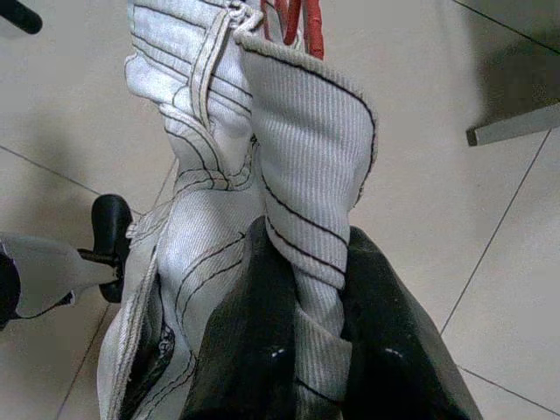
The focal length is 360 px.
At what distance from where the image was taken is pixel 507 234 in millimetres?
672

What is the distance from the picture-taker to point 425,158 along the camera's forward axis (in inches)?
25.81

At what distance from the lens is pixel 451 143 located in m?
0.66

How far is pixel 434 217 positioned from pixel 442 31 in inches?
13.19

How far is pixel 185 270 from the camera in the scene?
98mm

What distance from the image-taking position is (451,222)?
2.177 feet

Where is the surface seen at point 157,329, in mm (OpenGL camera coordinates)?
(-36, -36, -102)

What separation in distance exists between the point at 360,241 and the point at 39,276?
1.396 feet

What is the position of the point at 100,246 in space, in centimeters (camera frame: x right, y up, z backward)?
(-31.7, -7.3, -61.9)

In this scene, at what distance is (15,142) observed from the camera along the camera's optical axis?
62.1 centimetres

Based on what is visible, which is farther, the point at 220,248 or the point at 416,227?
the point at 416,227

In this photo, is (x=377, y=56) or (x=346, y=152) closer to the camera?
(x=346, y=152)

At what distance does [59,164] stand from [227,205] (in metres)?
0.64

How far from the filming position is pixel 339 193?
0.205 ft

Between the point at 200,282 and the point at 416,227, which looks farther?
the point at 416,227

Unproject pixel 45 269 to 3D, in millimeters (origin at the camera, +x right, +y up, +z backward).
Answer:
(-266, -73, -398)

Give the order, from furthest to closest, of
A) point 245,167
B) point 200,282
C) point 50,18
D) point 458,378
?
point 50,18 → point 245,167 → point 200,282 → point 458,378

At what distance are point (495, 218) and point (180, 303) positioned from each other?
0.72 meters

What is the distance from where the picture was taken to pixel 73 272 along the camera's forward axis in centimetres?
45.5

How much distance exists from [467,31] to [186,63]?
67.5 cm

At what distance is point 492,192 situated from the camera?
0.67 m

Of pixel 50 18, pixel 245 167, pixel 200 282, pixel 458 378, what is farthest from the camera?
pixel 50 18

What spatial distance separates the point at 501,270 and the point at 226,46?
0.73 metres
